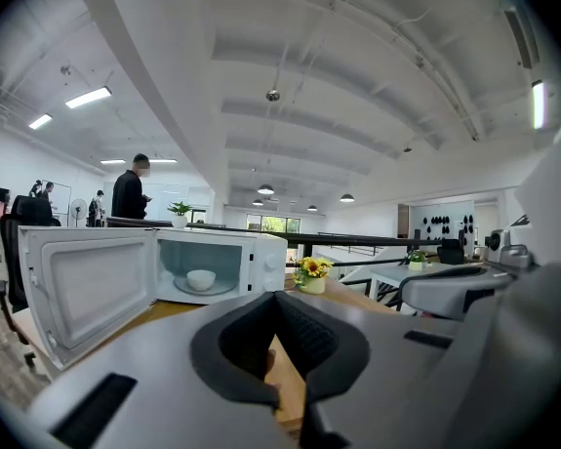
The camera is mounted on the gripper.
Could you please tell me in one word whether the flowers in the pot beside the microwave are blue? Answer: Yellow
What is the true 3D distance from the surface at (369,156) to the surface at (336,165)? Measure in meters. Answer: 1.20m
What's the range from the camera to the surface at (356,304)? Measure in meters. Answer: 0.55m
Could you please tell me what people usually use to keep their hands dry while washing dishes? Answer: Rubber gloves
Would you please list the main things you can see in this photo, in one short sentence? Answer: I can see an open appliance with a bowl inside, potted plants, a table, a person in dark clothes, ceiling lights and gripper jaws.
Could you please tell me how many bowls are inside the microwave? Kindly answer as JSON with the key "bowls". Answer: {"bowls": 1}
